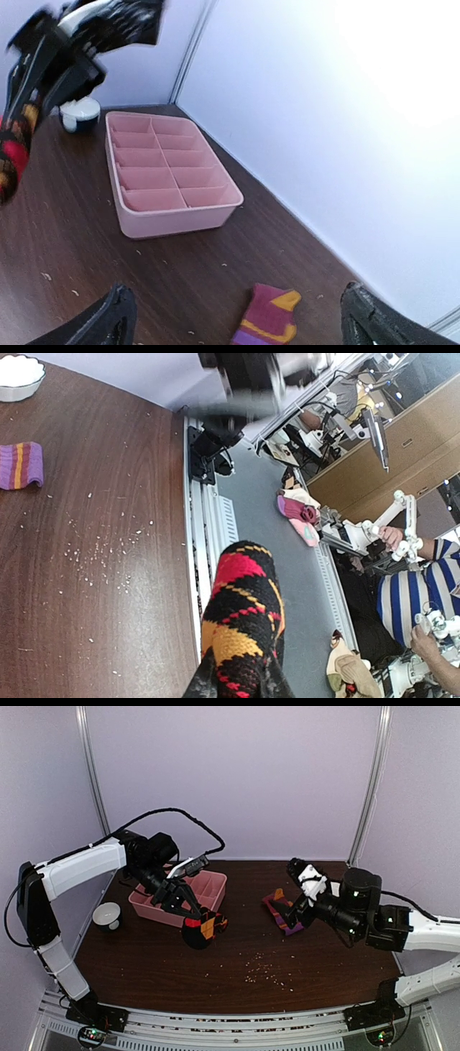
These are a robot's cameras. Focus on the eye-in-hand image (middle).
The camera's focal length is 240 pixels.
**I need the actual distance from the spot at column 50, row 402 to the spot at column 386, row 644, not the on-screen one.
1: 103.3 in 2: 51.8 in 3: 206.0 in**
2

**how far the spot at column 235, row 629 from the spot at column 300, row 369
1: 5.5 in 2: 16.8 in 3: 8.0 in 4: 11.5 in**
4

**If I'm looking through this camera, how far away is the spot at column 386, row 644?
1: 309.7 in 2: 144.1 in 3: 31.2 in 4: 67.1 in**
3

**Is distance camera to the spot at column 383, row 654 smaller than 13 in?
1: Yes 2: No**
2

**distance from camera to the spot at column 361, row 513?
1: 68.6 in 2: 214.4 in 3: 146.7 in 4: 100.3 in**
4

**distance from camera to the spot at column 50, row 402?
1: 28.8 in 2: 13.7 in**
2

